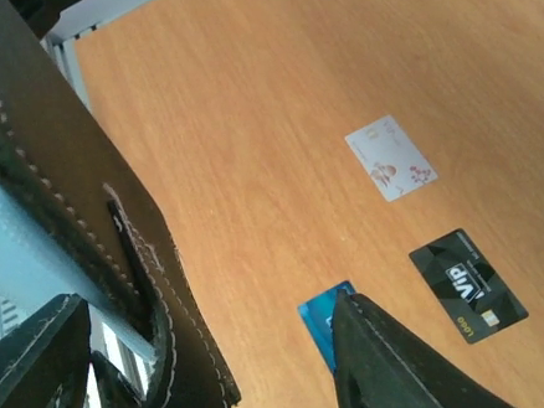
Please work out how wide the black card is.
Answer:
5.2 cm
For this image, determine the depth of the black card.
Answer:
40.1 cm
